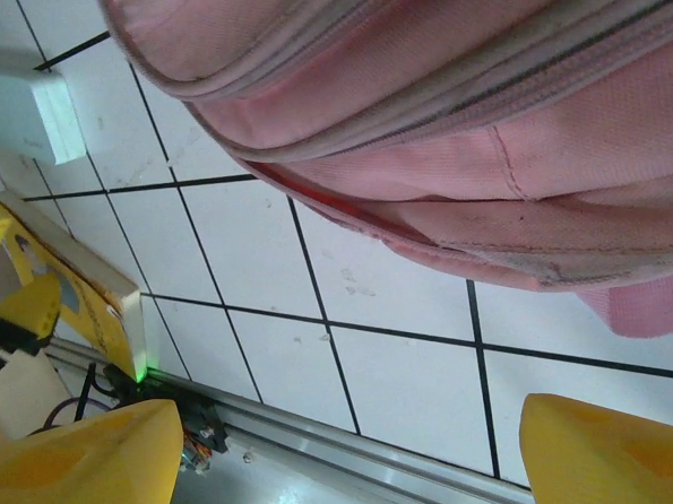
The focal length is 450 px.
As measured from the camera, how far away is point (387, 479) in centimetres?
33.0

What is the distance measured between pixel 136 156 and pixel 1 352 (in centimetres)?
23.6

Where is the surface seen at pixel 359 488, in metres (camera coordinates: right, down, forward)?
(0.019, 0.194, 0.362)

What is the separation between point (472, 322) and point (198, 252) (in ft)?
0.673

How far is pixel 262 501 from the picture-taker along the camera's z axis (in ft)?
1.583

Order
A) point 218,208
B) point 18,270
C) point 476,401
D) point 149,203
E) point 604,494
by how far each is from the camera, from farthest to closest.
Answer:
1. point 18,270
2. point 149,203
3. point 218,208
4. point 476,401
5. point 604,494

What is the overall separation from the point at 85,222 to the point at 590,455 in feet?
1.457

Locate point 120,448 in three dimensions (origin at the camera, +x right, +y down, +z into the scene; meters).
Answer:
(-0.035, 0.031, 0.071)

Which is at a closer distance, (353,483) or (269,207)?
(269,207)

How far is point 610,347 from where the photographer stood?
0.633 ft

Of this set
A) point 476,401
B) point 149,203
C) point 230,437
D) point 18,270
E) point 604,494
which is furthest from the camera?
point 18,270

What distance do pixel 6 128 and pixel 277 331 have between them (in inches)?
10.99

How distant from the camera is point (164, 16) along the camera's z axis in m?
0.145

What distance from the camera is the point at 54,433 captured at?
7.5 cm

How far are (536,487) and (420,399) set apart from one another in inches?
7.63

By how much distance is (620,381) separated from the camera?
0.197m

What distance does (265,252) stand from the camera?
0.291 meters

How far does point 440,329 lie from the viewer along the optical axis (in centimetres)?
24.0

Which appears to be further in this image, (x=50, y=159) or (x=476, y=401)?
(x=50, y=159)

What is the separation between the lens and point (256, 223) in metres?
0.283

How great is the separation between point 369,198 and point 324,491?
339mm

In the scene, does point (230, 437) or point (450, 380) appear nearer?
point (450, 380)

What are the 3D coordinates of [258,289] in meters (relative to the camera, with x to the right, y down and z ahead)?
(-0.055, 0.027, 0.313)
